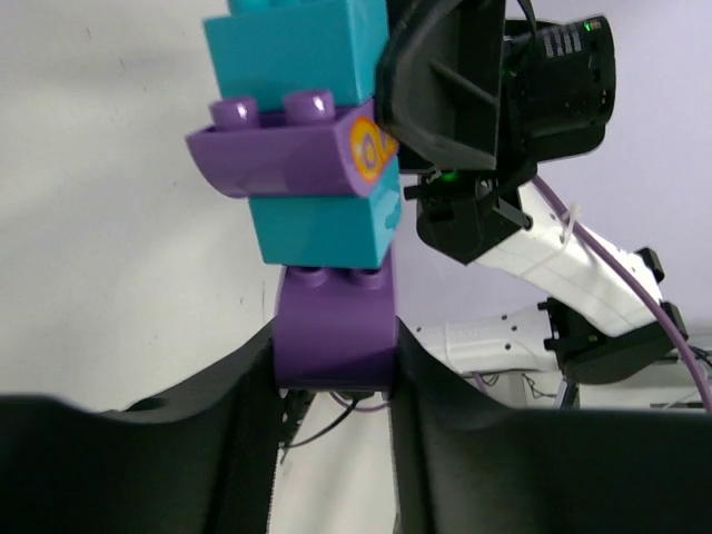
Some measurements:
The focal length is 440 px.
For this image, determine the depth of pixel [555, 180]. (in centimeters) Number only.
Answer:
67.0
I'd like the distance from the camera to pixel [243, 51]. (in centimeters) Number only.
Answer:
8.7
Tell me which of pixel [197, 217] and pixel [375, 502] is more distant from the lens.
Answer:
pixel [375, 502]
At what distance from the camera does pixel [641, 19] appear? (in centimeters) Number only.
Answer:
53.4
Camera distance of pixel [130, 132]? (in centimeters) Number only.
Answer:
41.9
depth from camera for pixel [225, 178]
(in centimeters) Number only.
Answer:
8.9
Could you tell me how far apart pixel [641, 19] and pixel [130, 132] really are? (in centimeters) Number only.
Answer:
61.0
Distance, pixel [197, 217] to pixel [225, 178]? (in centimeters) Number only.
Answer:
42.7
